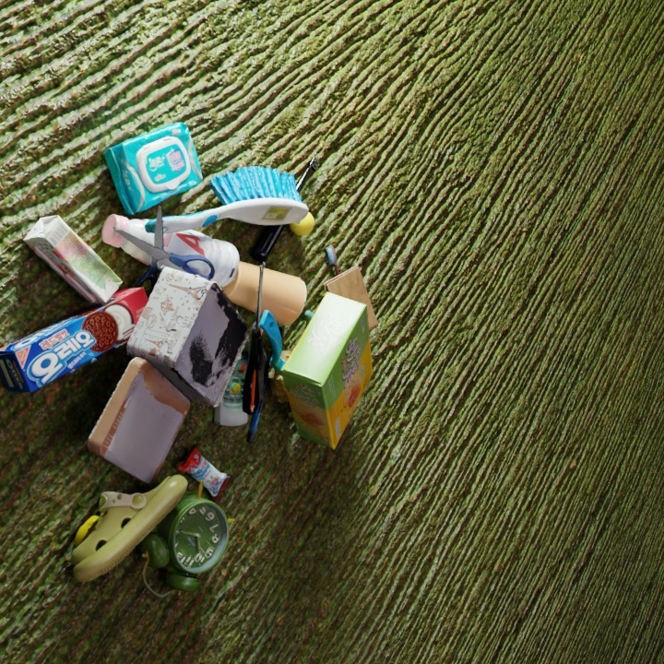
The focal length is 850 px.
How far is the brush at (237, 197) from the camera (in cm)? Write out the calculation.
Edge pixels: (163, 218), (308, 209)
True size parallel to the image plane ≈ 20.7 cm
Size in the image = √((308 - 163)² + (218 - 209)²) = 145 px
Depth = focal length · true size / size in the image = 850 · 20.7 / 145 = 121.3 cm
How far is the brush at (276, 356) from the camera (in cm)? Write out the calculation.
Edge pixels: (267, 309), (284, 403)
True size parallel to the image plane ≈ 13.9 cm
Size in the image = √((284 - 267)² + (403 - 309)²) = 96 px
Depth = focal length · true size / size in the image = 850 · 13.9 / 96 = 123.1 cm
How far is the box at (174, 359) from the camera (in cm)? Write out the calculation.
Edge pixels: (214, 282), (123, 471)
True size parallel to the image plane ≈ 27.7 cm
Size in the image = √((214 - 123)² + (471 - 282)²) = 210 px
Depth = focal length · true size / size in the image = 850 · 27.7 / 210 = 112.1 cm
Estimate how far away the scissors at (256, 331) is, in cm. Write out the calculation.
Edge pixels: (261, 263), (250, 414)
True size parallel to the image plane ≈ 21.9 cm
Size in the image = √((261 - 250)² + (414 - 263)²) = 151 px
Depth = focal length · true size / size in the image = 850 · 21.9 / 151 = 123.3 cm
